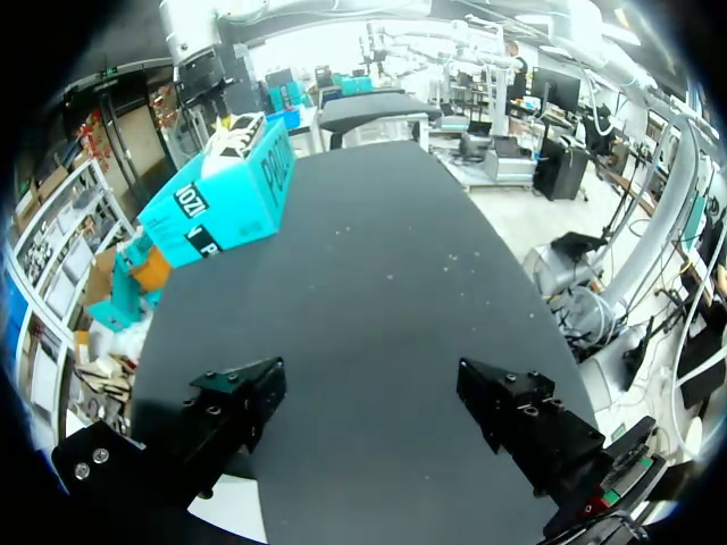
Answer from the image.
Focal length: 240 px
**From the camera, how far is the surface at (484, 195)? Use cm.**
Around 171 centimetres.

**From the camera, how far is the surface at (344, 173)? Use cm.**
Around 56 centimetres.

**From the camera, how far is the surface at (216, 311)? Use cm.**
Around 32 centimetres.

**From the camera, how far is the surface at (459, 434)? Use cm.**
Around 19 centimetres.

